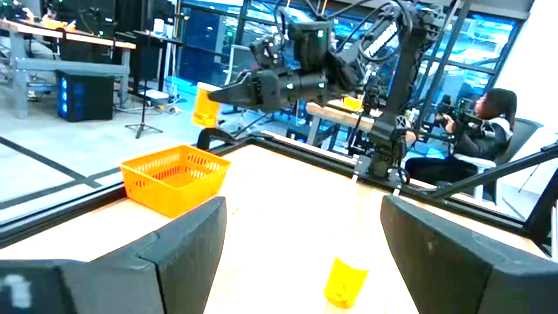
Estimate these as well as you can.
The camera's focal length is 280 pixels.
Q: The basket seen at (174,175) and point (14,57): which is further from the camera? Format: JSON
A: {"result": "point (14,57)"}
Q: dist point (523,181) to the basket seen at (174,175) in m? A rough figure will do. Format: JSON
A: {"result_m": 4.5}
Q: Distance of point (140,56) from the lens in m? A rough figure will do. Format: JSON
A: {"result_m": 3.3}
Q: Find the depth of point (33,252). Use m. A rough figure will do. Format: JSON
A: {"result_m": 0.3}
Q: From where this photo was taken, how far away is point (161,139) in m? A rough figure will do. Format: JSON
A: {"result_m": 2.9}
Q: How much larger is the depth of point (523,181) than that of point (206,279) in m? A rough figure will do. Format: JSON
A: {"result_m": 3.5}
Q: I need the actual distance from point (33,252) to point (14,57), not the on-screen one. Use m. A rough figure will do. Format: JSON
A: {"result_m": 3.1}
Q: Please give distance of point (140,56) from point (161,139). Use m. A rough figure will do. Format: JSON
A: {"result_m": 1.2}
